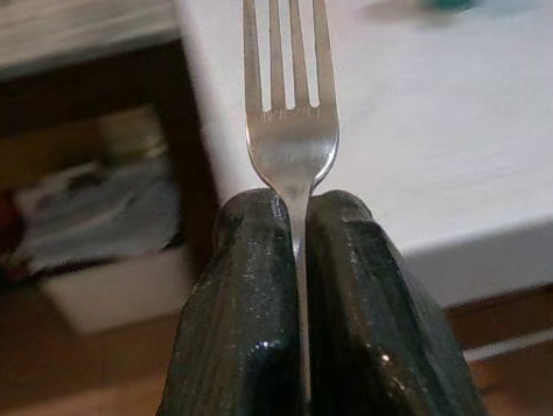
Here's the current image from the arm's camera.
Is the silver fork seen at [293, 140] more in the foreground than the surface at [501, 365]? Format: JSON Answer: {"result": true}
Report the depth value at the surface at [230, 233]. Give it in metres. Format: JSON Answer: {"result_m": 0.079}
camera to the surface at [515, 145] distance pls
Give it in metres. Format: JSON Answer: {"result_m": 0.235}
